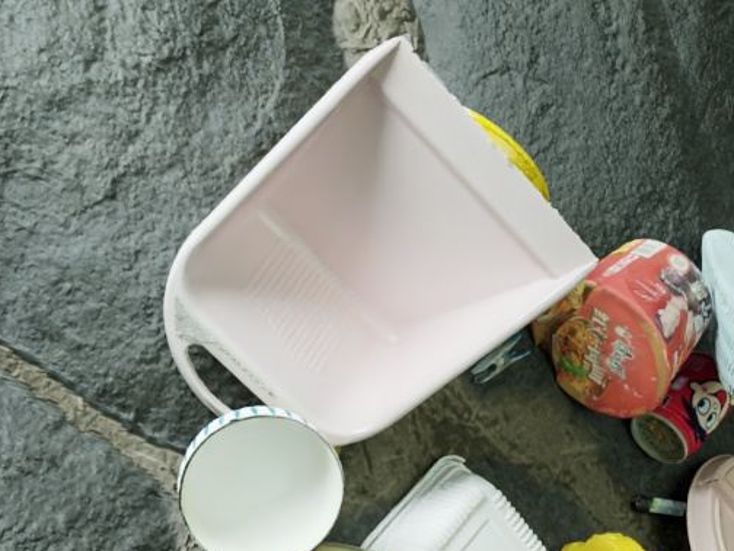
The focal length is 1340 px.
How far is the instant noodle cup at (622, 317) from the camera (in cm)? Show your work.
Edge pixels: (565, 393), (697, 266)
Physical span ~ 16.0 cm
Apparent span = sqrt((697 - 565)**2 + (393 - 266)**2) = 183 px
Depth = focal length * physical span / apparent span = 1340 * 16.0 / 183 = 117.2 cm
